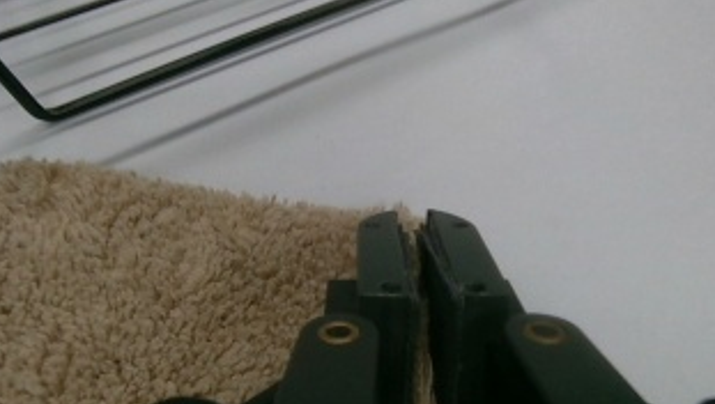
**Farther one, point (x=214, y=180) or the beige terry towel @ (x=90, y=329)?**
Point (x=214, y=180).

